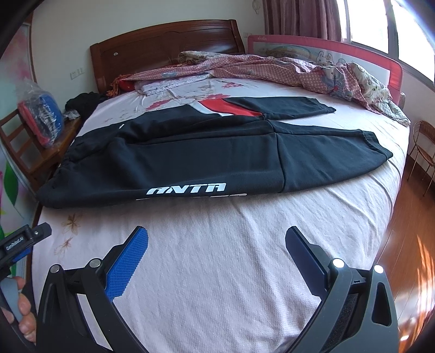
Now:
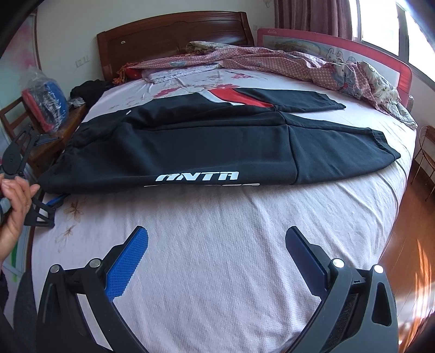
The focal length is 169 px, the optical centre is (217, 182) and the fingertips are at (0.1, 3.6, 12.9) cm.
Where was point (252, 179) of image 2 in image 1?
[239, 190]
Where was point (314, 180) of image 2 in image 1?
[302, 186]
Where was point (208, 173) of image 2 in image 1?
[196, 185]
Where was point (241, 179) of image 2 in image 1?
[228, 190]
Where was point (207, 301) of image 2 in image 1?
[199, 308]
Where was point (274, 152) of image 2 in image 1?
[262, 161]
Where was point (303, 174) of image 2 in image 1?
[291, 181]
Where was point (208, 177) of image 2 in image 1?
[196, 189]
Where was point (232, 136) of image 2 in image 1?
[221, 147]
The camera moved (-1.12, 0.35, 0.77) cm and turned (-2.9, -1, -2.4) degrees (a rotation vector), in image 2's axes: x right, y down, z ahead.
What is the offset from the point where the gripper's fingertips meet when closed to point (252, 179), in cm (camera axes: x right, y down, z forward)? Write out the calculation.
Match in image 1: (239, 190)
Lens distortion: small
With the camera's turn undone = (239, 190) rotated by (2.9, 1, 2.4) degrees = (242, 182)
Shift in x = 242 − 252 = -10 px
Pixels from centre = 242 − 217 = 25 px
Depth = (focal length × move right − pixels from centre × move ahead) / shift = (169 × (-1.12) − 25 × 0.77) / (-10) = (-189.28 − 19.25) / (-10) = -208.53 / (-10) = 20.9 cm
Right of the camera = (x − centre x) × depth / focal length = (252 − 217) × 20.9 / 169 = 4.3 cm
Down from the camera = (y − centre y) × depth / focal length = (179 − 182) × 20.9 / 169 = -0.4 cm
Offset = (right, down, depth) − fingertips = (4.3, -0.4, 20.9) − (0.1, 3.6, 12.9) = (4.2, -4.0, 8.0) cm
Is that point where the fingertips would close? no
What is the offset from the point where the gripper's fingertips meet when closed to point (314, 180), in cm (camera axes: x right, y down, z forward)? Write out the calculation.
Match in image 1: (302, 186)
Lens distortion: too large to triangulate
Depth ≈ 21.1 cm
Right of the camera ≈ 13.6 cm
Down from the camera ≈ -0.4 cm
Offset = (right, down, depth) − fingertips = (13.6, -0.4, 21.1) − (0.1, 3.6, 12.9) = (13.5, -4.0, 8.2) cm
Is that point where the fingertips would close? no
